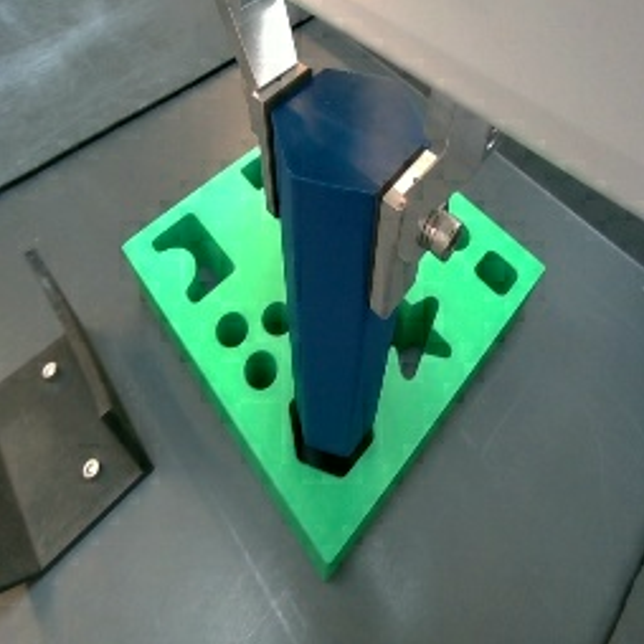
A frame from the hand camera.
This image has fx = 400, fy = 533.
The distance between the lens and the green block at (x=493, y=264) is 313mm.
The 3D distance between the green block at (x=493, y=264) and point (x=57, y=62) comes to 453mm.
Out of point (x=44, y=614) and point (x=351, y=87), closest to the camera is point (x=351, y=87).
